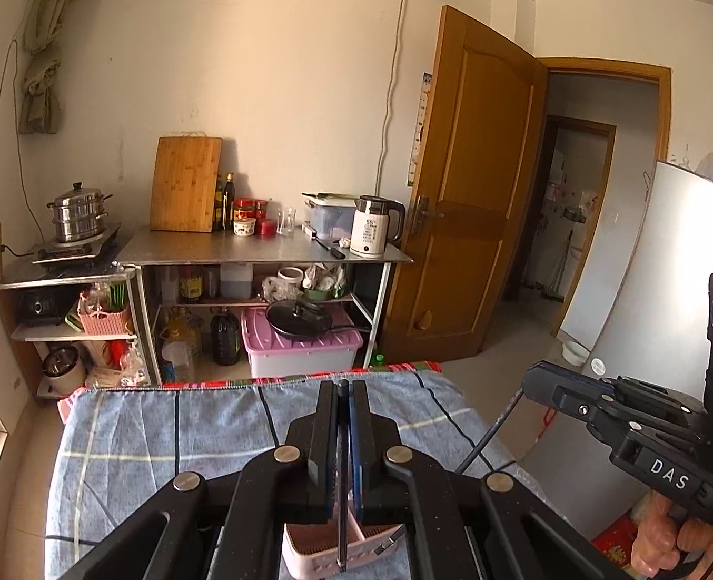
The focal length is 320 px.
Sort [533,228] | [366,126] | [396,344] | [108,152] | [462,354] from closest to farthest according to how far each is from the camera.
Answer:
[108,152] → [366,126] → [396,344] → [462,354] → [533,228]

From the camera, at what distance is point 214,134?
127.3 centimetres

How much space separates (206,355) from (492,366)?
1796 mm

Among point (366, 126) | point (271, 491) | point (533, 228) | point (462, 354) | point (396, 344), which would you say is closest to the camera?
point (271, 491)

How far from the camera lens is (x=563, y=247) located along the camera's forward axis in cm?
339.2

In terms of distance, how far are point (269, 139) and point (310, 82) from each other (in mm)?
354

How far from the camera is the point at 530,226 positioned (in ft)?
9.87

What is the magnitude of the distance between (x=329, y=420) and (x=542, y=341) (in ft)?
9.64

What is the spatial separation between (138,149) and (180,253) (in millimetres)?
621

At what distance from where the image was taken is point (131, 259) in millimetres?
956

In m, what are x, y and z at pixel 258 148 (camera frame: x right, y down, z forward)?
(-0.455, -0.676, 1.384)

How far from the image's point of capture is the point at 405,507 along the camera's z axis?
0.212 ft

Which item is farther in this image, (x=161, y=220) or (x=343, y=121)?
(x=343, y=121)

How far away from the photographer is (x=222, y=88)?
1188mm

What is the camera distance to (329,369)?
57.86 inches

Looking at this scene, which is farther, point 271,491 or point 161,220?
point 161,220

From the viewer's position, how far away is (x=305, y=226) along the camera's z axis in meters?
1.59

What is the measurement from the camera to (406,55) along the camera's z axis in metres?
1.41

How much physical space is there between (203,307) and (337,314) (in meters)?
0.69

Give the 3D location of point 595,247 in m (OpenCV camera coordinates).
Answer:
(2.061, -0.394, 2.223)

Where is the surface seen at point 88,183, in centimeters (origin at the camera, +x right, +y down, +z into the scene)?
(-126.3, -53.1, 108.6)

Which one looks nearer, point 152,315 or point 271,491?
point 271,491

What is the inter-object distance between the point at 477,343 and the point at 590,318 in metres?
1.26
